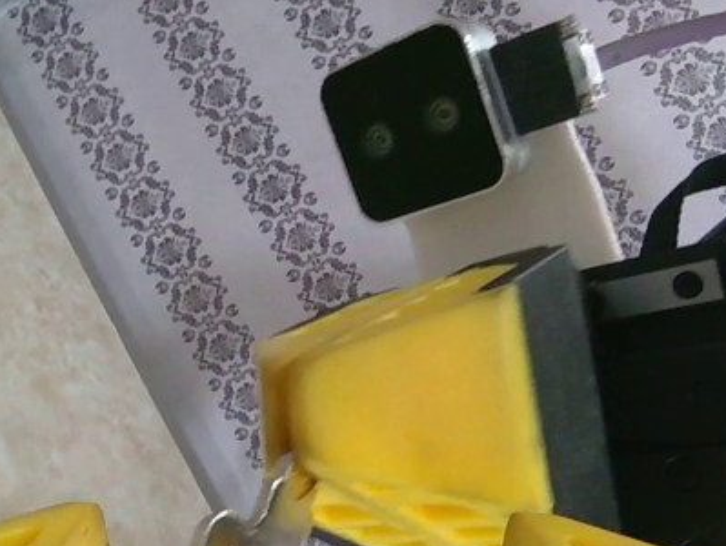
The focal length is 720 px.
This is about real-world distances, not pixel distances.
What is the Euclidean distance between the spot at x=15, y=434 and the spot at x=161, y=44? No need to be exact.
~461 mm

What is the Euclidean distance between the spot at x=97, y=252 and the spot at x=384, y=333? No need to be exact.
~719 mm

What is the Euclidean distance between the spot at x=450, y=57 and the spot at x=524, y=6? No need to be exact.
~604 mm

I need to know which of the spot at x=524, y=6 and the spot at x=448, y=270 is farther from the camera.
the spot at x=524, y=6

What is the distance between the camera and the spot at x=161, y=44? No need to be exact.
~764 mm

